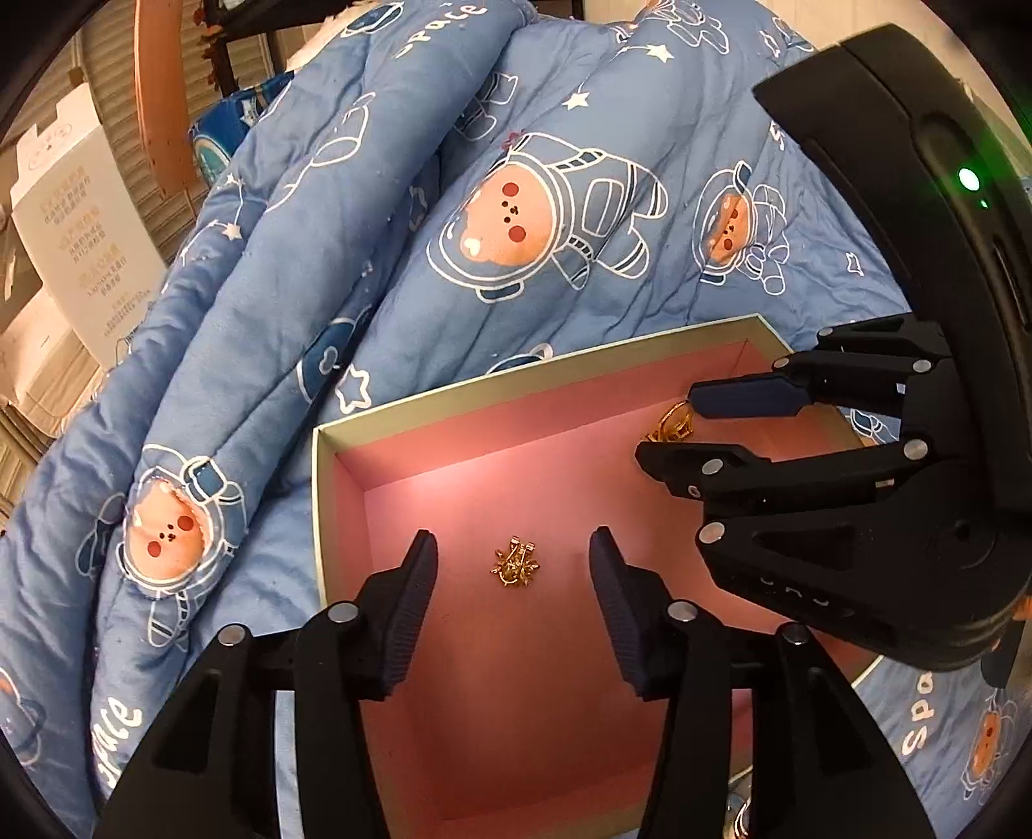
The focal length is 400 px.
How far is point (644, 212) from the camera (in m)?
0.163
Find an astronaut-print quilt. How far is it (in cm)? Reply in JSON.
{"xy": [478, 188], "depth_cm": 15.1}
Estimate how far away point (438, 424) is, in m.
0.149
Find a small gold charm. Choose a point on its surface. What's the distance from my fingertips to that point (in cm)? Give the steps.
Where the fingertips would meet: pixel (514, 537), depth ≈ 13.1 cm
Small gold charm: pixel (514, 566), depth ≈ 14.2 cm
Forward = object depth − fingertip depth = 14.2 − 13.1 = 1.1 cm
Right of the fingertips ≈ 0.0 cm
Down from the fingertips ≈ 1.4 cm
Distance = √(forward² + right² + down²) = √(1.1² + 0.0² + 1.4²) = 1.8 cm
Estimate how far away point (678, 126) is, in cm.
13.7
